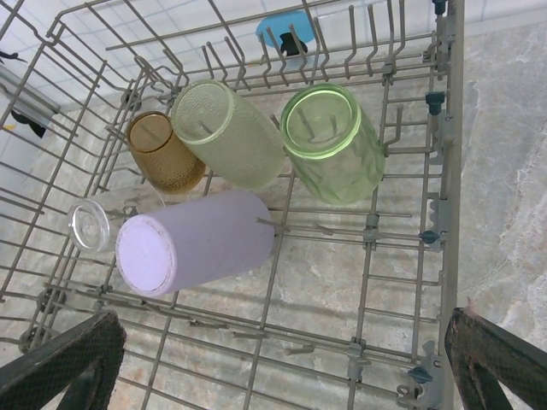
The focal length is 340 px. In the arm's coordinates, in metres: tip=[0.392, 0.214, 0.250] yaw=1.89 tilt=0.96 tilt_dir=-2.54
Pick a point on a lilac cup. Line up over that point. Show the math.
Lilac cup: at (192, 243)
Spot straight below the gripper: (382, 352)
Gap right in the image: about -0.110 m
Gap up in the image: about 0.071 m
Image right, in the arm's axes = (cos(yaw), sin(yaw)) = (cos(1.89), sin(1.89)) = (-0.314, 0.949)
Image up, in the arm's axes = (-sin(yaw), cos(yaw)) = (-0.949, -0.314)
Move = gap right * image right + gap up * image up = -0.110 * (-0.314, 0.949) + 0.071 * (-0.949, -0.314) = (-0.033, -0.127) m
Goal = tip + move = (0.392, 0.214) + (-0.033, -0.127) = (0.359, 0.087) m
Distance to move = sqrt((-0.033)^2 + (-0.127)^2) = 0.131 m
Lined up before moving (within 0.02 m)? 0.131 >= 0.02, so no
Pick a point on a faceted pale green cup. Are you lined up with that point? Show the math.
Faceted pale green cup: at (329, 145)
Spot straight below the gripper: (382, 352)
Gap right in the image: about -0.005 m
Gap up in the image: about 0.137 m
Image right, in the arm's axes = (cos(yaw), sin(yaw)) = (cos(1.89), sin(1.89)) = (-0.314, 0.949)
Image up, in the arm's axes = (-sin(yaw), cos(yaw)) = (-0.949, -0.314)
Move = gap right * image right + gap up * image up = -0.005 * (-0.314, 0.949) + 0.137 * (-0.949, -0.314) = (-0.128, -0.048) m
Goal = tip + move = (0.392, 0.214) + (-0.128, -0.048) = (0.264, 0.166) m
Distance to move = sqrt((-0.128)^2 + (-0.048)^2) = 0.137 m
Lined up (within 0.02 m)? 0.137 >= 0.02, so no
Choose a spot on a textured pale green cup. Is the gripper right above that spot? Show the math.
Textured pale green cup: at (231, 132)
Spot straight below the gripper: (382, 352)
Gap right in the image: about -0.083 m
Gap up in the image: about 0.163 m
Image right, in the arm's axes = (cos(yaw), sin(yaw)) = (cos(1.89), sin(1.89)) = (-0.314, 0.949)
Image up, in the arm's axes = (-sin(yaw), cos(yaw)) = (-0.949, -0.314)
Move = gap right * image right + gap up * image up = -0.083 * (-0.314, 0.949) + 0.163 * (-0.949, -0.314) = (-0.129, -0.130) m
Goal = tip + move = (0.392, 0.214) + (-0.129, -0.130) = (0.263, 0.084) m
Distance to move = sqrt((-0.129)^2 + (-0.130)^2) = 0.183 m
Lined up (within 0.02 m)? 0.183 >= 0.02, so no
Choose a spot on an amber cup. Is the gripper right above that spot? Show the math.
Amber cup: at (162, 154)
Spot straight below the gripper: (382, 352)
Gap right in the image: about -0.178 m
Gap up in the image: about 0.184 m
Image right, in the arm's axes = (cos(yaw), sin(yaw)) = (cos(1.89), sin(1.89)) = (-0.314, 0.949)
Image up, in the arm's axes = (-sin(yaw), cos(yaw)) = (-0.949, -0.314)
Move = gap right * image right + gap up * image up = -0.178 * (-0.314, 0.949) + 0.184 * (-0.949, -0.314) = (-0.119, -0.227) m
Goal = tip + move = (0.392, 0.214) + (-0.119, -0.227) = (0.273, -0.013) m
Distance to move = sqrt((-0.119)^2 + (-0.227)^2) = 0.256 m
Lined up (within 0.02 m)? 0.256 >= 0.02, so no
